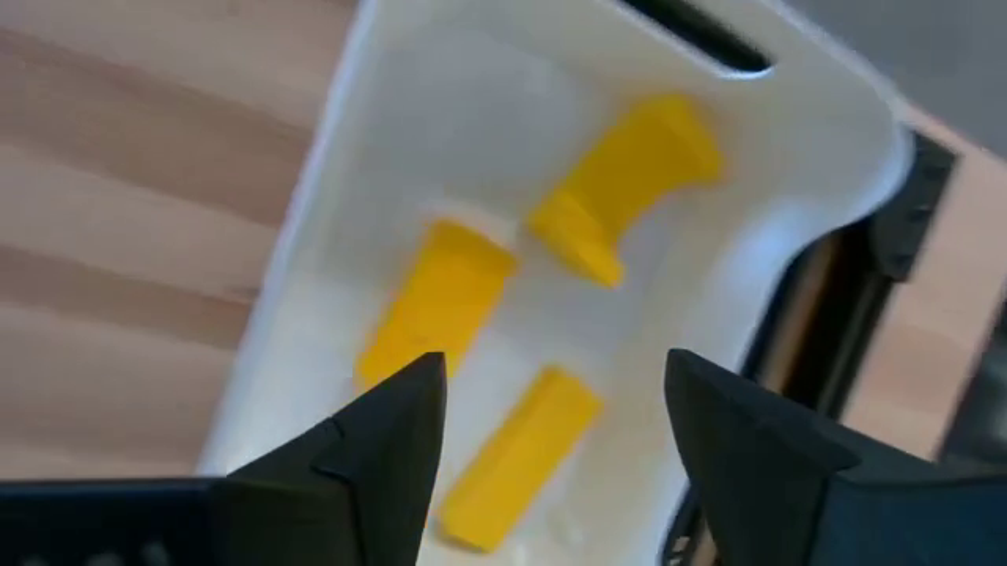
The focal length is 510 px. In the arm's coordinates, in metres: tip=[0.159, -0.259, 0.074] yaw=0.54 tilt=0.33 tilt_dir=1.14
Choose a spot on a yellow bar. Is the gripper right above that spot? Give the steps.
Yellow bar: at (520, 458)
Spot straight below the gripper: (483, 301)
Gap right in the picture ≈ 0.015 m
Gap up in the picture ≈ -0.065 m
Picture right, in the arm's axes = (cos(yaw), sin(yaw)) = (cos(0.54), sin(0.54)) = (0.858, 0.514)
Picture up, in the arm's axes = (-sin(yaw), cos(yaw)) = (-0.514, 0.858)
Move = gap right × picture right + gap up × picture up = 0.015 × (0.858, 0.514) + (-0.065) × (-0.514, 0.858) = (0.046, -0.048) m
Target = tip + move = (0.159, -0.259) + (0.046, -0.048) = (0.205, -0.307) m
Distance to move = √(0.046² + (-0.048)²) = 0.066 m
Lined up (within 0.02 m)? 0.066 ≥ 0.02, so no
